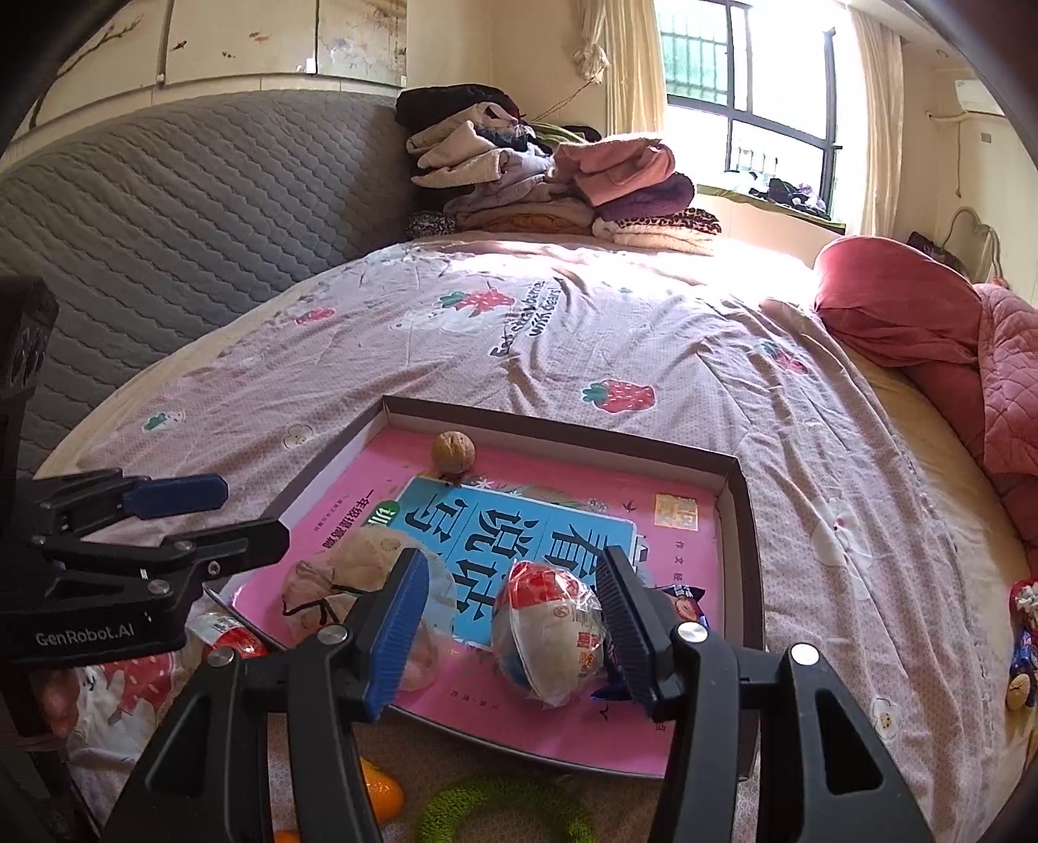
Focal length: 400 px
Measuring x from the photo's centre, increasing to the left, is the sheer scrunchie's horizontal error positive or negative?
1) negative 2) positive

2)

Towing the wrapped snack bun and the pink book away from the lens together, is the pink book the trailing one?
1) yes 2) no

2)

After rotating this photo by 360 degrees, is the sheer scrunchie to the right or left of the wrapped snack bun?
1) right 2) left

2)

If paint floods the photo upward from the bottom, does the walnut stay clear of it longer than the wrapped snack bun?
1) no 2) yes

2)

